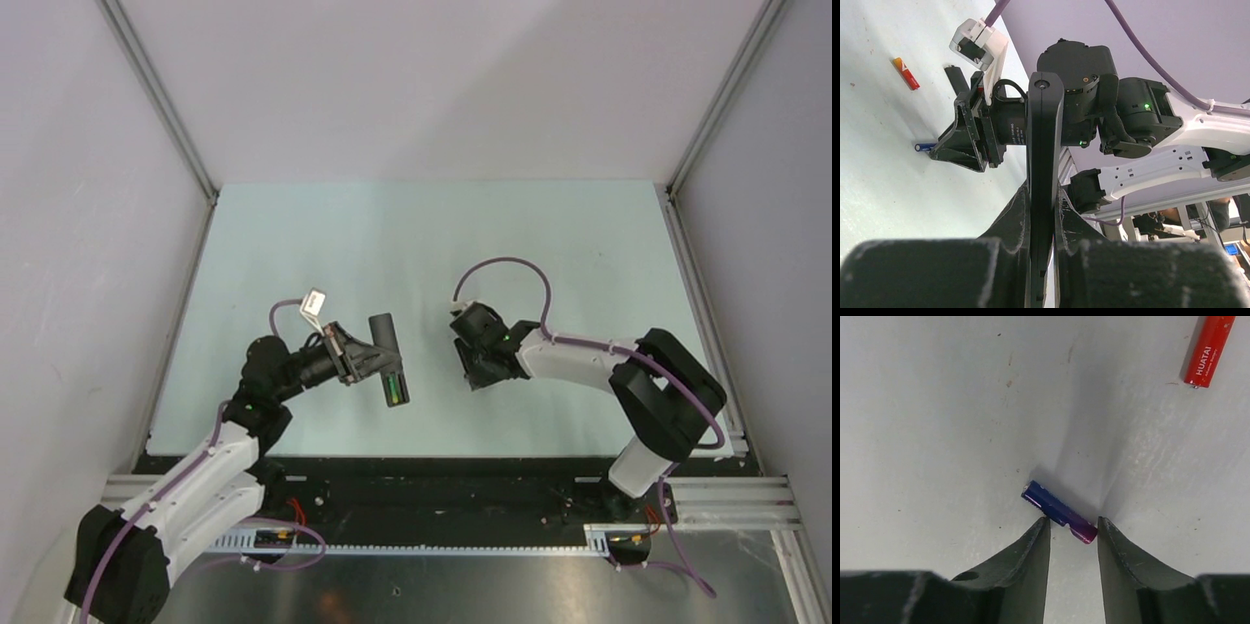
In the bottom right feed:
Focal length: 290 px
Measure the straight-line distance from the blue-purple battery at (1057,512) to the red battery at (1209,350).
9.4 cm

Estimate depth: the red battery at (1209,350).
10.7 cm

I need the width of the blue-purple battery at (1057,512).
1.1 cm

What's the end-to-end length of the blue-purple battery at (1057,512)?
4.4 cm

